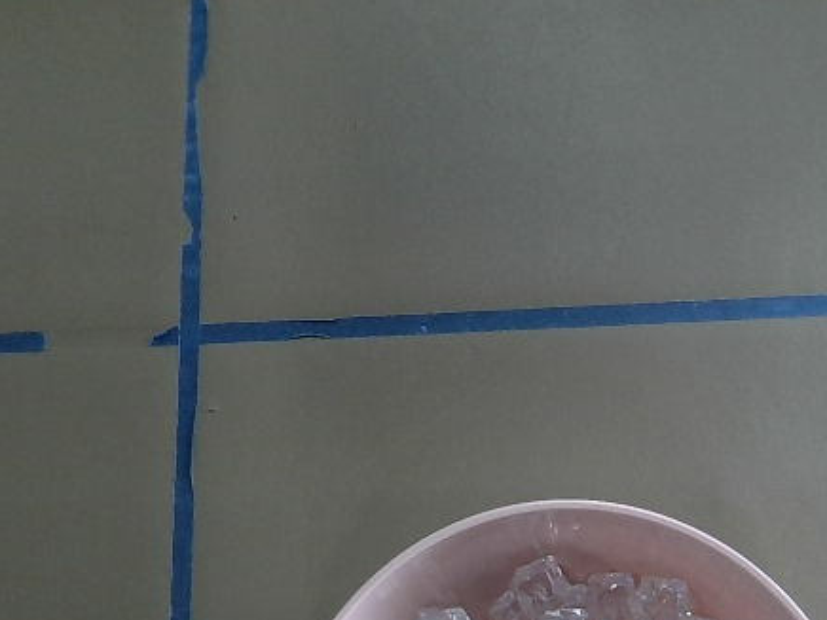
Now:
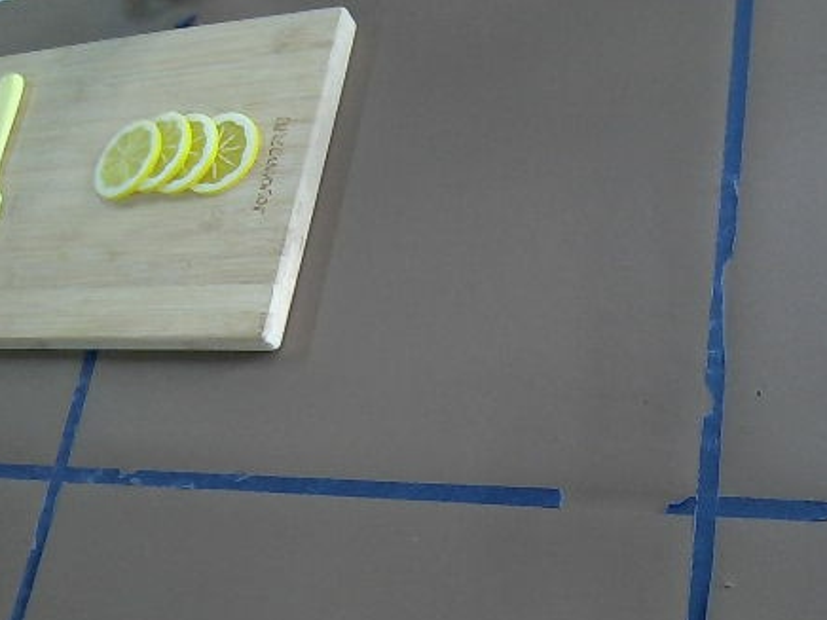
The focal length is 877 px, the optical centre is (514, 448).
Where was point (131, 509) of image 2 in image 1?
out of view
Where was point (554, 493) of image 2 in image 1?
[37, 337]
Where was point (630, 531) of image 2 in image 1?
[117, 367]
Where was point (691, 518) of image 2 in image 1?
[175, 348]
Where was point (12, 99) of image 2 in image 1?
out of view
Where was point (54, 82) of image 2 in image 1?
out of view
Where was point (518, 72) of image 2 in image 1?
out of view
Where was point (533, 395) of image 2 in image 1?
[8, 233]
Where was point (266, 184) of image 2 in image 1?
out of view
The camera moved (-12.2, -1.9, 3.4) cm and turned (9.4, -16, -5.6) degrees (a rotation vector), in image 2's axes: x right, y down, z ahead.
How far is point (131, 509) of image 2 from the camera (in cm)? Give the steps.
Same point in image 1: out of view, so can't triangulate
Estimated depth ≈ 51.9 cm
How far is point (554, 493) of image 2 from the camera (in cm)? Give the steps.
Same point in image 1: (37, 337)
Lens distortion: small
Corrected for the turn = (37, 337) rotated by (-9.4, 16, 5.6) degrees = (327, 456)
Parallax in x = 327 - 554 = -227 px
Pixels from centre = 327 - 514 = -187 px
Depth = (focal length × move right - pixels from centre × move ahead) / parallax = (877 × (-12.2) - (-187) × 3.4) / (-227) = (-10699.4 - (-635.8)) / (-227) = -10063.6 / (-227) = 44.3 cm
